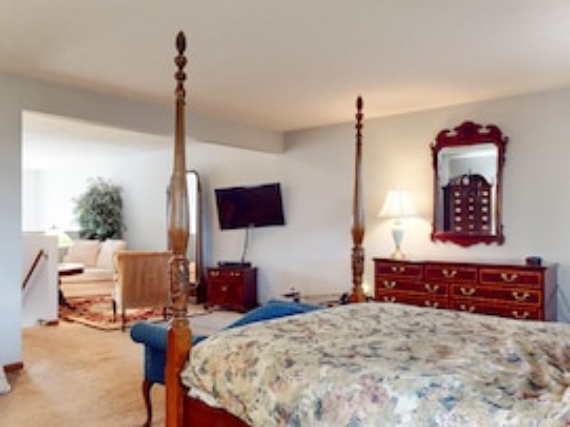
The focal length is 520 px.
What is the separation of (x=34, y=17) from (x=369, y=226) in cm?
401

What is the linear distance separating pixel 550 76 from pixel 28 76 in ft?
13.9

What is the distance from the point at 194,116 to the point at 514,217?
10.9 feet

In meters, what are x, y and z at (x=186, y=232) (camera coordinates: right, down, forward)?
(-0.46, 0.09, 2.38)

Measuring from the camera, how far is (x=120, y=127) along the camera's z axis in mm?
4863

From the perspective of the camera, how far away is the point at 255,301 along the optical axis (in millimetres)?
6769

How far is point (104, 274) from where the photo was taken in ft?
23.6

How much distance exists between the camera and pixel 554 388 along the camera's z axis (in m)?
1.70

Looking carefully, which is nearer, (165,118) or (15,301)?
(15,301)

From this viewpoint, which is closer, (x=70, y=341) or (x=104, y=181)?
(x=70, y=341)

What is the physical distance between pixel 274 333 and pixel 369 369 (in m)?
0.56

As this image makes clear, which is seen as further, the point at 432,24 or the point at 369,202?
the point at 369,202

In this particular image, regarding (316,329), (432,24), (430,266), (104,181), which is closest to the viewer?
(316,329)

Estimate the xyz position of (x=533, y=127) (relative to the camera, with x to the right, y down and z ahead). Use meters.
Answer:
(2.24, -0.78, 4.82)

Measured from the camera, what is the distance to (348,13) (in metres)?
2.96

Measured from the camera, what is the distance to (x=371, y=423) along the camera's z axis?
1.63 m

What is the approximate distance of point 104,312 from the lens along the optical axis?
673 centimetres

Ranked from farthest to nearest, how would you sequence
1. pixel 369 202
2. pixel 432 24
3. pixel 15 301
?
pixel 369 202 → pixel 15 301 → pixel 432 24

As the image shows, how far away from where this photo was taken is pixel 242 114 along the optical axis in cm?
562

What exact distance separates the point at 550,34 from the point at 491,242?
2207 mm

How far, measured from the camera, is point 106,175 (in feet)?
29.3

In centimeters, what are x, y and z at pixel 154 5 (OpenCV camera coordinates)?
(-71, -113, 281)

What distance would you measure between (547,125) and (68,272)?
6.10 meters
